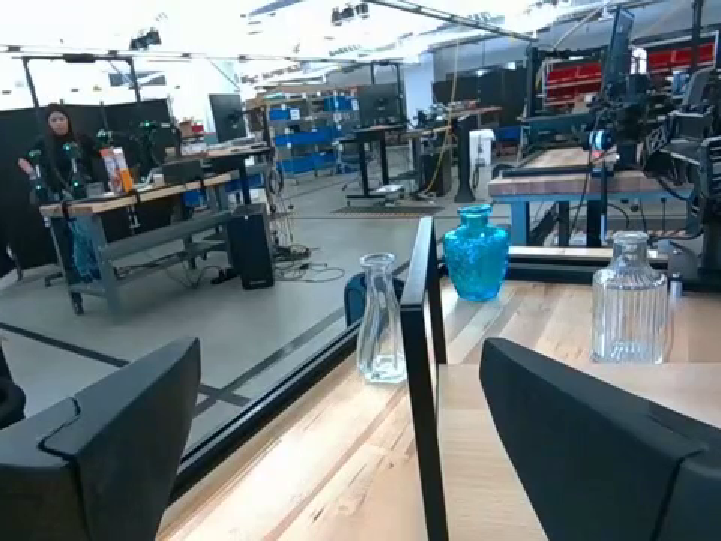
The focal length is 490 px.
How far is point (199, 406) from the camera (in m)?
2.234
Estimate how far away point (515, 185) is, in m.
1.749
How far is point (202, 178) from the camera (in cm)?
347.0
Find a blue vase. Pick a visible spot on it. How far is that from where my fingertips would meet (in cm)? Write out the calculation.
Where the fingertips would meet: at (348, 359), depth ≈ 11.0 cm
Blue vase: at (478, 241), depth ≈ 65.5 cm
Forward = object depth − fingertip depth = 65.5 − 11.0 = 54.5 cm
Right of the fingertips ≈ 22.5 cm
Down from the fingertips ≈ -6.4 cm
Distance = √(forward² + right² + down²) = √(54.5² + 22.5² + (-6.4)²) = 59.3 cm
